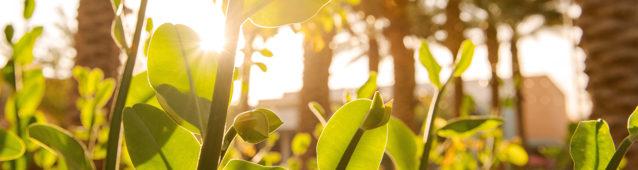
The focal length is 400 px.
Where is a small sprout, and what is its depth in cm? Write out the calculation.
Location: (377, 113)
Endpoints: (369, 129), (383, 100)
Span in the image = sqrt((383 - 369)**2 + (129 - 100)**2) = 32 px
Actual span ~ 1.6 cm
Depth = focal length * actual span / span in the image = 400 * 1.6 / 32 = 20.0 cm
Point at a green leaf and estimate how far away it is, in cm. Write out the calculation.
Location: (175, 60)
Endpoints: (153, 34), (212, 90)
Span in the image = sqrt((212 - 153)**2 + (90 - 34)**2) = 81 px
Actual span ~ 4.5 cm
Depth = focal length * actual span / span in the image = 400 * 4.5 / 81 = 22.2 cm
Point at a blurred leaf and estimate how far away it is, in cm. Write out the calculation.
Location: (469, 127)
Endpoints: (436, 132), (503, 120)
Span in the image = sqrt((503 - 436)**2 + (132 - 120)**2) = 68 px
Actual span ~ 5.6 cm
Depth = focal length * actual span / span in the image = 400 * 5.6 / 68 = 32.9 cm
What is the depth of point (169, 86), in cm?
21.5
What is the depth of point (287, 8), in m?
0.21
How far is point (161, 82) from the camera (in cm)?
21.4
